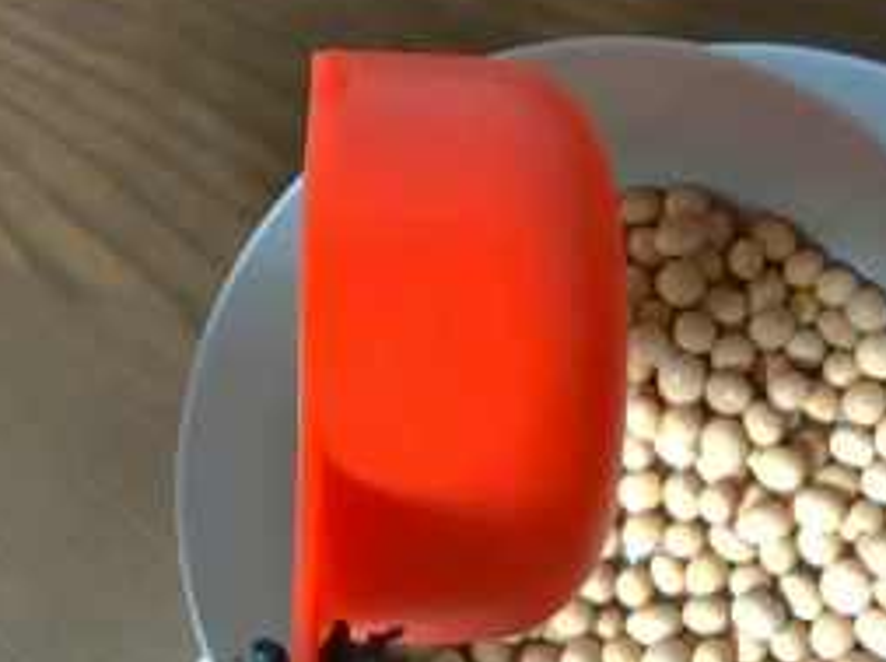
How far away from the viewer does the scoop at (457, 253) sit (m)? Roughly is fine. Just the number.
0.10

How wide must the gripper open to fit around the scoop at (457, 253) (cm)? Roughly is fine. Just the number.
3

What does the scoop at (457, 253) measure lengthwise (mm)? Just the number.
54

